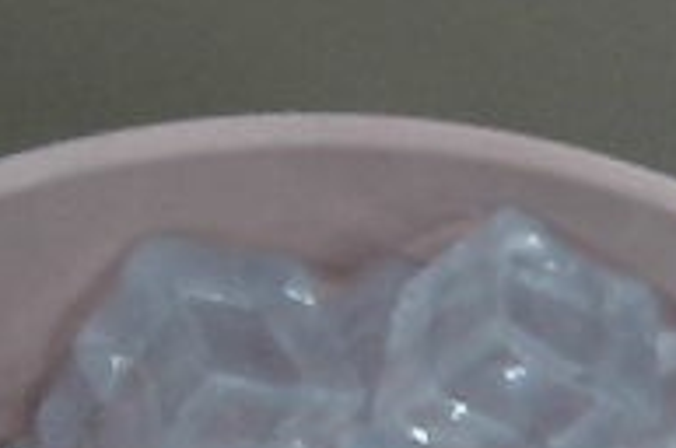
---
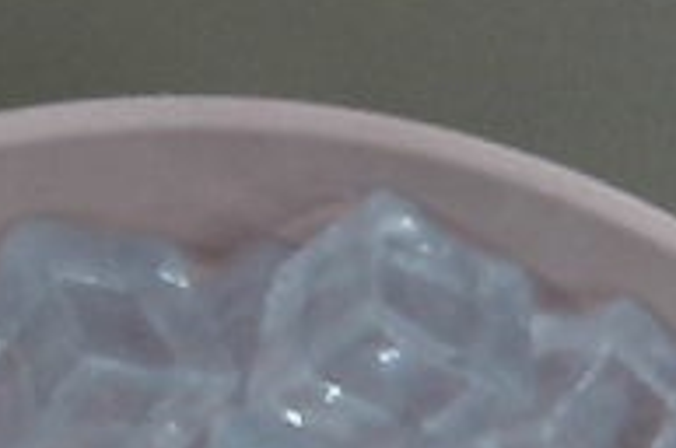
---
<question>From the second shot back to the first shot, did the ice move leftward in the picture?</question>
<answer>No.</answer>
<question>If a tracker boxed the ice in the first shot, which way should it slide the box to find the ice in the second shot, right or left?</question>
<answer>Left.</answer>
